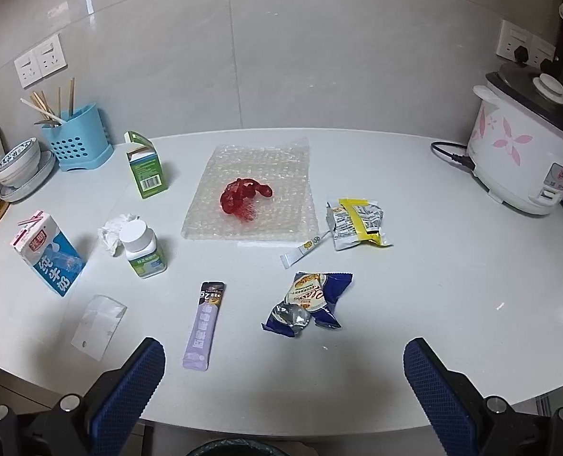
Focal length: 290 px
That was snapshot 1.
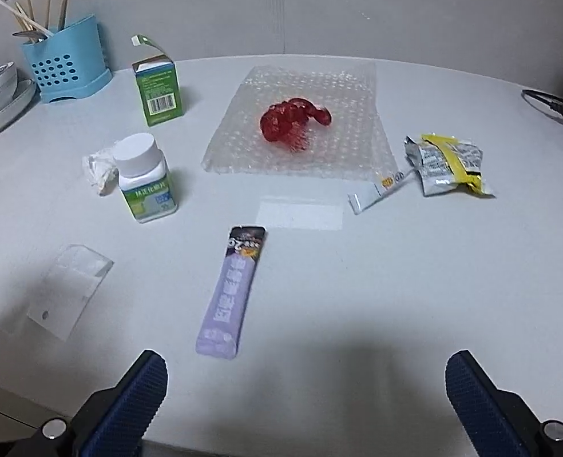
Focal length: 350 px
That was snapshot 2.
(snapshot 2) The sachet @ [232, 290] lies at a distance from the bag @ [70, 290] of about 0.14 meters.
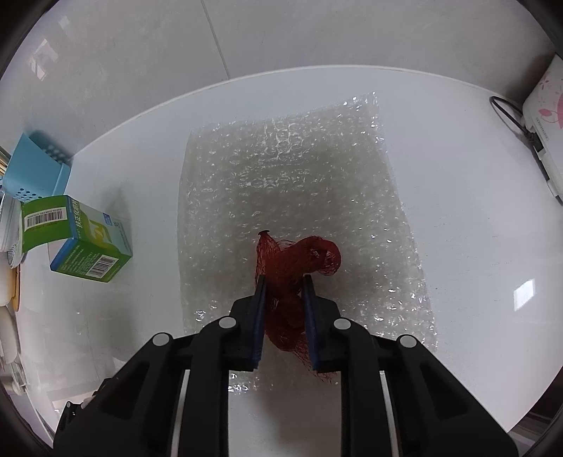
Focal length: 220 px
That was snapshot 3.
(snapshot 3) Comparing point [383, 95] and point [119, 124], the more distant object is point [119, 124].
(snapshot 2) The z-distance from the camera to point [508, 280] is 0.23 meters.
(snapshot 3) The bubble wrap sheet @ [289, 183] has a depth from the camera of 0.16 meters.
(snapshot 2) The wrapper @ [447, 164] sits 0.29 meters from the camera.
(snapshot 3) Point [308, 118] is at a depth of 0.18 meters.
